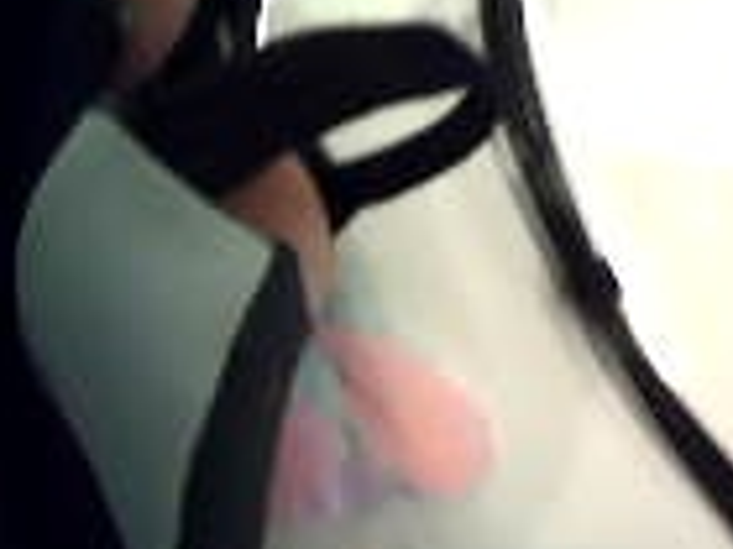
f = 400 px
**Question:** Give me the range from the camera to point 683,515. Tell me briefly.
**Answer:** 0.066m from the camera.

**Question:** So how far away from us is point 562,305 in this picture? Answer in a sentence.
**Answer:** I'd estimate 0.075m.

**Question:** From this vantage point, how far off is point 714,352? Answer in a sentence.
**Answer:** I'd say 0.064m.

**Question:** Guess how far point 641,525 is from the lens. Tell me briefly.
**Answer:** Around 0.070m.

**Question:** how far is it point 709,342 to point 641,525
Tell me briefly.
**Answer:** Estimated: 0.048m.

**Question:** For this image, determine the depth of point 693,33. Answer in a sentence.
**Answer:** I'd say 0.064m.

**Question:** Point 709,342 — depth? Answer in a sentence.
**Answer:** Point 709,342 sits about 0.065m away.

